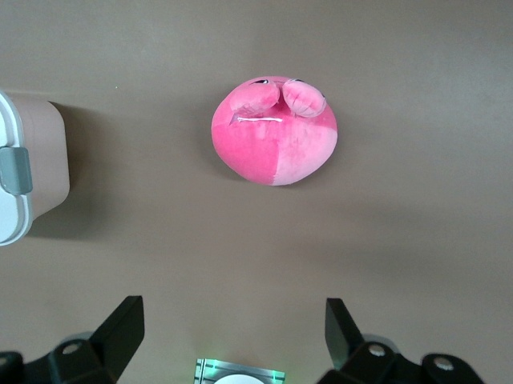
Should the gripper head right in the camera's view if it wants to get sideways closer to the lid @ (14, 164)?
no
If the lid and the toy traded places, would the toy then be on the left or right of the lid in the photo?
left
